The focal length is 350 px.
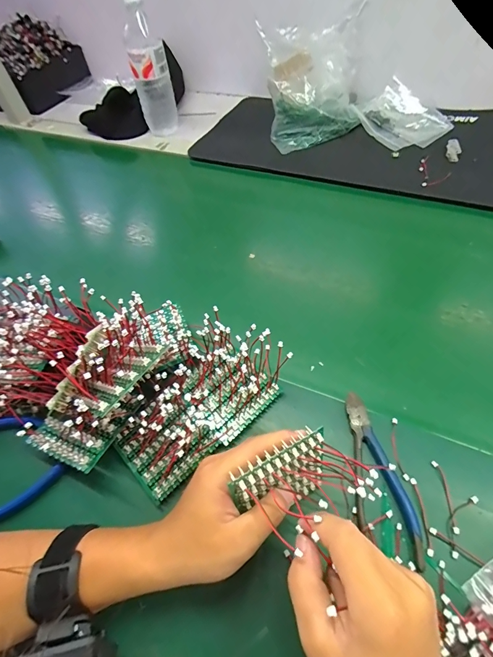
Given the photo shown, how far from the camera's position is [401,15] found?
2.123 feet

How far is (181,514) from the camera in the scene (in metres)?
0.25

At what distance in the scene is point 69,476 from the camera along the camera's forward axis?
0.34 meters

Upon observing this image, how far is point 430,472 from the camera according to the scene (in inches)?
12.26

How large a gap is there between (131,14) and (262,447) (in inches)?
31.06

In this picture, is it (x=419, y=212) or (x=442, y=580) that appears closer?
(x=442, y=580)

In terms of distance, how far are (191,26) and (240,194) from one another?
544 mm

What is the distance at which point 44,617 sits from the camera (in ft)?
0.80

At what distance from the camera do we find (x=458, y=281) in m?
0.47

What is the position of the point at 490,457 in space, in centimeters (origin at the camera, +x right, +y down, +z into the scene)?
(22.6, 12.0, 32.1)

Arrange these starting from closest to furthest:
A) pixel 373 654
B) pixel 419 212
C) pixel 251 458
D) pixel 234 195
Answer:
1. pixel 373 654
2. pixel 251 458
3. pixel 419 212
4. pixel 234 195

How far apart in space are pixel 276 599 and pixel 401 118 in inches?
32.71

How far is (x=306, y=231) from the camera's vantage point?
20.74 inches

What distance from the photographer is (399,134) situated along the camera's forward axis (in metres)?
0.68

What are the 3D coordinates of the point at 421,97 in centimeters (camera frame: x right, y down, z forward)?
(36.7, -48.7, 72.9)

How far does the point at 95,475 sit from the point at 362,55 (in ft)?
2.88

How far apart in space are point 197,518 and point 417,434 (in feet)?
0.73

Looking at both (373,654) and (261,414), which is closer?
(373,654)

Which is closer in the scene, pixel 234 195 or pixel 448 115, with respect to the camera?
pixel 234 195

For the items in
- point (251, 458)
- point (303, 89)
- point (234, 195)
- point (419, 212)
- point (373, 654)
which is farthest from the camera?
point (303, 89)

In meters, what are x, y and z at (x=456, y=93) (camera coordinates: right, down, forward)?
(0.430, -0.482, 0.710)

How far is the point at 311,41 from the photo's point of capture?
695mm

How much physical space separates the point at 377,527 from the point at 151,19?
0.94m
